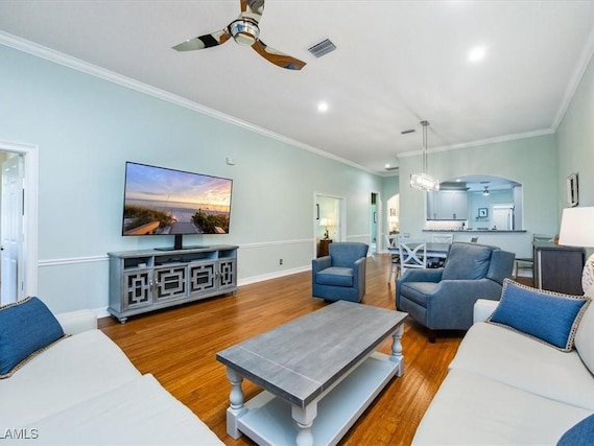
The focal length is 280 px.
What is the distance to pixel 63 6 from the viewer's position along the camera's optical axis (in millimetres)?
2423

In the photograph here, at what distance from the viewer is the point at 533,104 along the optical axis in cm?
429

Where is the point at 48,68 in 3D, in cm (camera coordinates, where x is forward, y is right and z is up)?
(312, -274, 170)

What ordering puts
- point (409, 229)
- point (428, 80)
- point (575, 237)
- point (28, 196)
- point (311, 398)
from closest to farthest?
point (311, 398) < point (575, 237) < point (28, 196) < point (428, 80) < point (409, 229)

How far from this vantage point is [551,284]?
10.2 ft

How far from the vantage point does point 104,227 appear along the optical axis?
3548 mm

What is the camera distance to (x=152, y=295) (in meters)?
3.54

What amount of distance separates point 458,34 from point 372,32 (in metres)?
0.84

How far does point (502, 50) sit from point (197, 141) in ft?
13.4

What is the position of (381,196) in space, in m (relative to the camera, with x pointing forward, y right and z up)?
(10.08, 3.05, 0.94)

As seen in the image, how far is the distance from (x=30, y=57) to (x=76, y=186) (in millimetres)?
1380

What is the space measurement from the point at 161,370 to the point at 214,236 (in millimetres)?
2653

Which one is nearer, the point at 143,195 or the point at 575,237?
the point at 575,237

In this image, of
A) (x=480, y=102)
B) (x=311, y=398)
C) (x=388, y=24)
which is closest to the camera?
(x=311, y=398)

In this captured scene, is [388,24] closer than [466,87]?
Yes

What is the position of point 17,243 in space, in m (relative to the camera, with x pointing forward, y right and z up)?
(3.25, -3.20, -0.24)

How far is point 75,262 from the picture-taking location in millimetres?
3314

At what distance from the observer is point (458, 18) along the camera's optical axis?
2.47 meters

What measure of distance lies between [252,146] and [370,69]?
8.78ft

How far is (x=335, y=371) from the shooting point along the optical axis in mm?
1445

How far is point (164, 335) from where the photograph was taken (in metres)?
2.96

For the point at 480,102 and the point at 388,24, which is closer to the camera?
the point at 388,24

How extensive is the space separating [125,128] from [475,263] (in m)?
4.52
